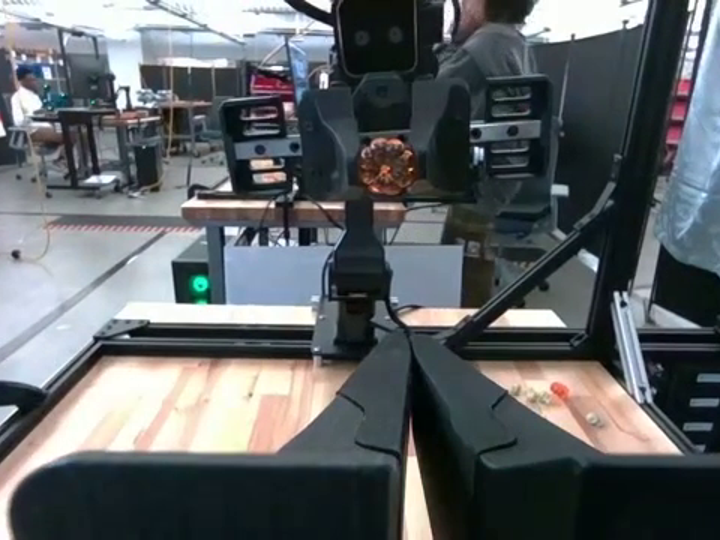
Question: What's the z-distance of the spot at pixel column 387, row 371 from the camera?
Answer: around 3.3 inches

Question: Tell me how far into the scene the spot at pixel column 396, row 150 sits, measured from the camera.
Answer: around 7.9 inches

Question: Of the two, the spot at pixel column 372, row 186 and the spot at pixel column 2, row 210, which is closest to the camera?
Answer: the spot at pixel column 372, row 186

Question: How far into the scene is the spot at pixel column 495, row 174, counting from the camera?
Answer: around 11.3 inches

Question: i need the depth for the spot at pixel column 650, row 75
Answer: around 23.0 inches

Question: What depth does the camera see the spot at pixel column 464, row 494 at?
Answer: around 2.6 inches

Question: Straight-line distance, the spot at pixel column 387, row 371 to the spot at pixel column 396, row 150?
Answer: around 5.3 inches

